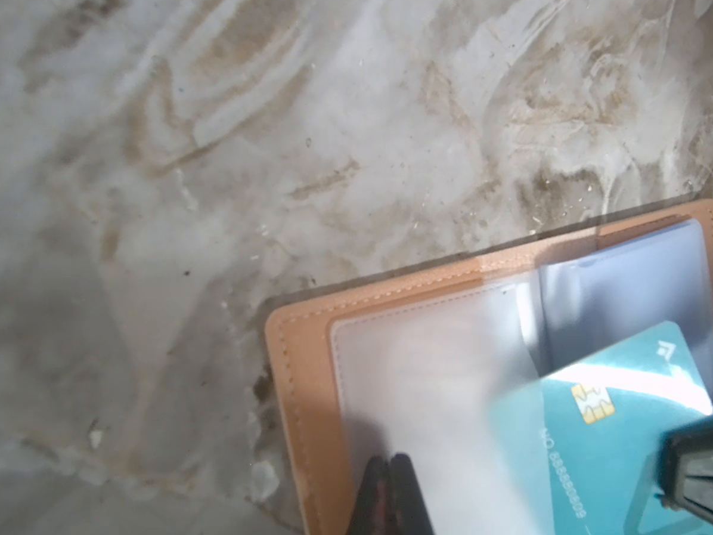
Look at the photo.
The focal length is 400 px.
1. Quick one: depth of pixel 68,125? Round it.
8 cm.
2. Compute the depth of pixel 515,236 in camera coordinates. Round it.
12 cm.
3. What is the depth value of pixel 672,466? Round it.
10 cm.
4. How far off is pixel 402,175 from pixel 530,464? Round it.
8 cm.
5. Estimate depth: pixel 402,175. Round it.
10 cm.
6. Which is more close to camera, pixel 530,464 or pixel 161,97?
Pixel 161,97.
